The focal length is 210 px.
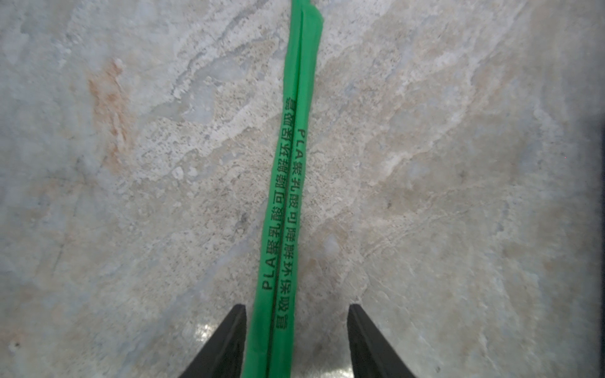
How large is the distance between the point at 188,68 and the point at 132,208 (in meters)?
0.074

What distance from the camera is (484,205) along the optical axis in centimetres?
11.3

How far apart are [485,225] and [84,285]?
0.203 metres

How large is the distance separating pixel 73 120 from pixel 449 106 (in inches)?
7.87

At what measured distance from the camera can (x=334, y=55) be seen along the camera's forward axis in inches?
4.65

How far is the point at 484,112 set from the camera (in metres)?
0.118

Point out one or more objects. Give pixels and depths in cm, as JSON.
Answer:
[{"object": "lone green straw", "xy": [288, 196], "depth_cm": 10.3}]

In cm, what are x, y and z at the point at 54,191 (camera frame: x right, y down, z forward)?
(-12.2, 0.0, 10.5)

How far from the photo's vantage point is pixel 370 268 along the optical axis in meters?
0.107

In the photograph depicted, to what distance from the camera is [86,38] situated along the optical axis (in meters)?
0.113

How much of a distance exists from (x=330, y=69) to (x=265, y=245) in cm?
9.5

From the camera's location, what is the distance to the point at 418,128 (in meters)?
0.116

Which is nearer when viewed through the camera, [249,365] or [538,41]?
[249,365]

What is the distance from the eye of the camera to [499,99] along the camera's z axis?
0.119 m

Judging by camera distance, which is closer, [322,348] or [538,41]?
[322,348]

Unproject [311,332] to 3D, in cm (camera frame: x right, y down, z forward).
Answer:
(0.6, 6.4, 10.3)

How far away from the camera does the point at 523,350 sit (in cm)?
10.7
